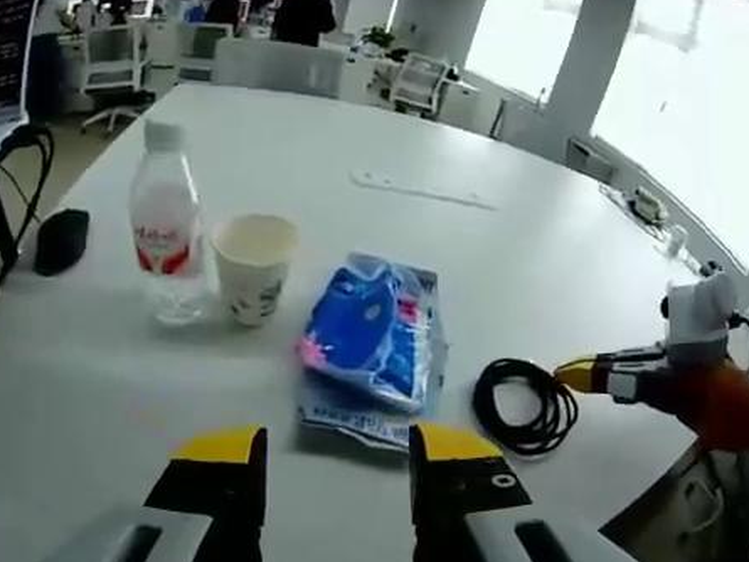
Suppose the paper cup was accidentally set down in the blue snack packet at (371, 335)'s spot. To return it, should it go right or left in this view?

left

Moving a pointer leftward across the image, is the paper cup reached after the blue snack packet at (371, 335)?

yes

